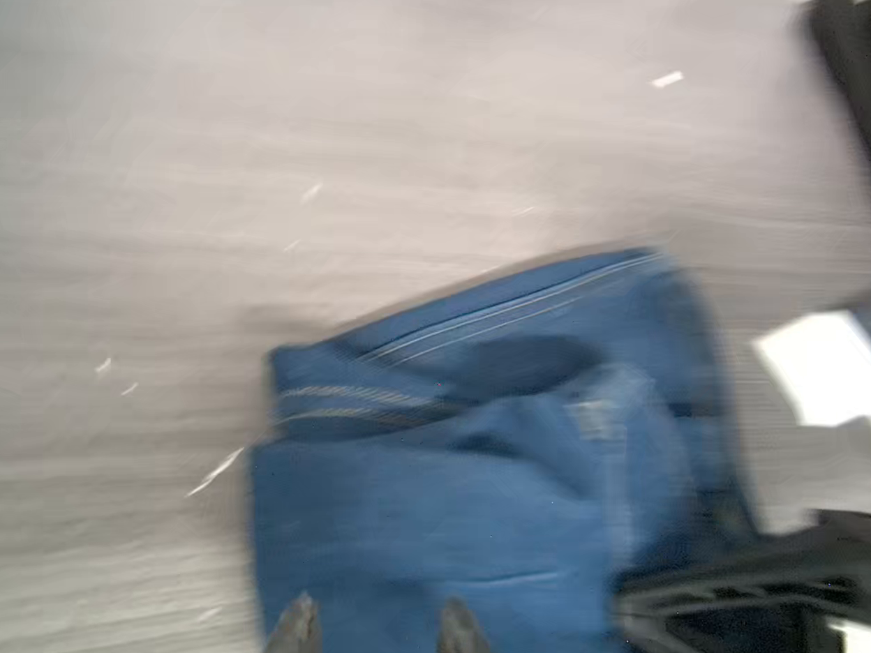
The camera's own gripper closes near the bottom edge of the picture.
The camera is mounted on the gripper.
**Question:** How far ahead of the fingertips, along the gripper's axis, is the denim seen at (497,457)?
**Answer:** 82 mm.

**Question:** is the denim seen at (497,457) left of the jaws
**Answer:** Nope.

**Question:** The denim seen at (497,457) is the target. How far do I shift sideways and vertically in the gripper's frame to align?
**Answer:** 49 mm right, 22 mm down.

